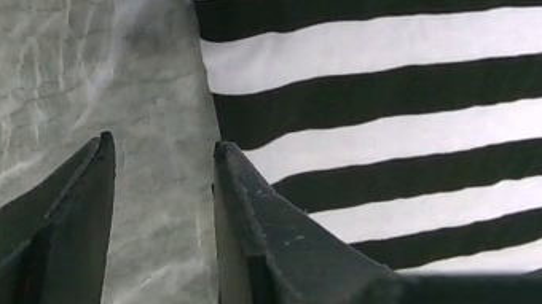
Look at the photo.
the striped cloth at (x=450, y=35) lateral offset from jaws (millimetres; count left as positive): -95
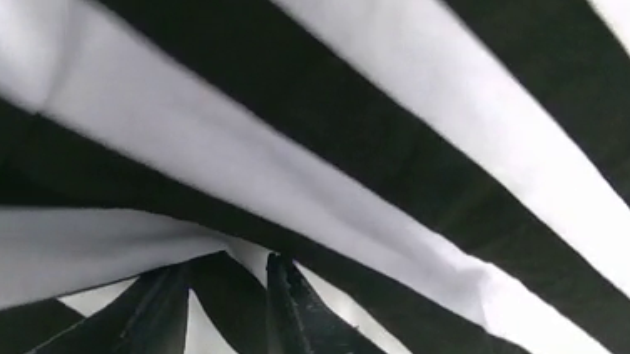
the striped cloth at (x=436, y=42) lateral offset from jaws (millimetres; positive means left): -43
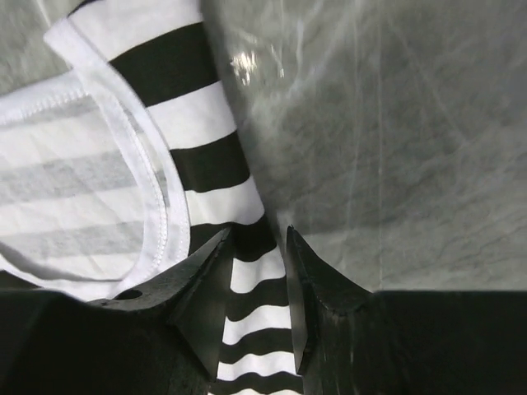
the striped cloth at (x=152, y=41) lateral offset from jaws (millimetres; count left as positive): 38
